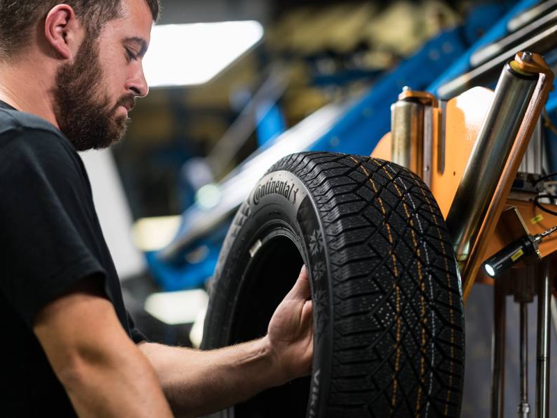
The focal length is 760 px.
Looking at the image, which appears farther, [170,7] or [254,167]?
[170,7]

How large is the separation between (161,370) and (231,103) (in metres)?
7.96

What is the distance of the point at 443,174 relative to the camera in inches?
57.8

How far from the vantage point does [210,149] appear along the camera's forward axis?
9.41 m

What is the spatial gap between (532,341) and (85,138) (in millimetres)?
1716

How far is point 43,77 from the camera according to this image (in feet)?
4.12

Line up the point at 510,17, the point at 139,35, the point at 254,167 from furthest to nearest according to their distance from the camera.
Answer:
1. the point at 254,167
2. the point at 510,17
3. the point at 139,35

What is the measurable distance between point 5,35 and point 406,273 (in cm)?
76

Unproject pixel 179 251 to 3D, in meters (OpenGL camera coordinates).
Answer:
(-0.57, -0.24, -4.35)

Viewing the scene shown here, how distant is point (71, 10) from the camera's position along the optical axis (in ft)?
4.07

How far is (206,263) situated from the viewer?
171 inches

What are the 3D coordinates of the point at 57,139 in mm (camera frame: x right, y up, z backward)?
(-305, 96, -1044)

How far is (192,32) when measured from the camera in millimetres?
6714

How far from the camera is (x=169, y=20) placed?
6892 mm

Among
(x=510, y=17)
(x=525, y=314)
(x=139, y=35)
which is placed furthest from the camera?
(x=510, y=17)

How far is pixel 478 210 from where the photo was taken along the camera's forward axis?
1301 mm

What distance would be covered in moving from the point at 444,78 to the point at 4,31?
1.53 m

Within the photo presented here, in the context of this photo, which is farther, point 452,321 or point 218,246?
point 218,246

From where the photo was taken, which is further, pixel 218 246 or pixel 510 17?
pixel 218 246

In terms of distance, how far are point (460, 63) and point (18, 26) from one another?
1580 millimetres

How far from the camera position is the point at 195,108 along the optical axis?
357 inches

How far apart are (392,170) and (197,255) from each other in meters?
3.25

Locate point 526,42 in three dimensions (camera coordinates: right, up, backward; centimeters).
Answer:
(65, 43, -198)
